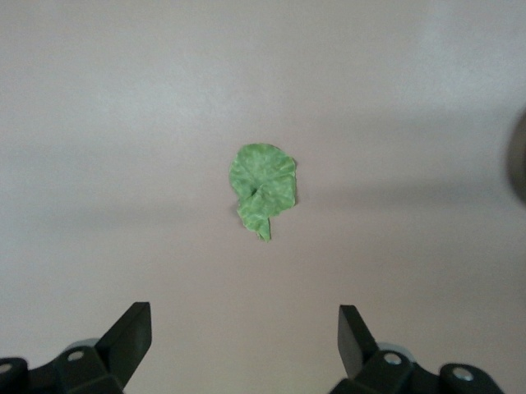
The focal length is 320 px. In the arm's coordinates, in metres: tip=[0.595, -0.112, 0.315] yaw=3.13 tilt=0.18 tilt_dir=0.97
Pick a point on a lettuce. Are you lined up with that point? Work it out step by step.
Lettuce: at (263, 187)
Where the gripper would land: (279, 192)
Offset right in the picture ~ -0.024 m
Offset up in the picture ~ 0.007 m
Picture right, in the arm's axes = (cos(yaw), sin(yaw)) = (cos(3.13), sin(3.13)) = (-1.000, 0.012)
Picture up, in the arm's axes = (-sin(yaw), cos(yaw)) = (-0.012, -1.000)
Move = offset right * picture right + offset up * picture up = -0.024 * (-1.000, 0.012) + 0.007 * (-0.012, -1.000) = (0.024, -0.007) m
Target = tip + move = (0.595, -0.112) + (0.024, -0.007) = (0.619, -0.119) m
Distance to move = sqrt(0.024**2 + (-0.007)**2) = 0.025 m
Lined up (within 0.02 m)? 0.025 >= 0.02, so no
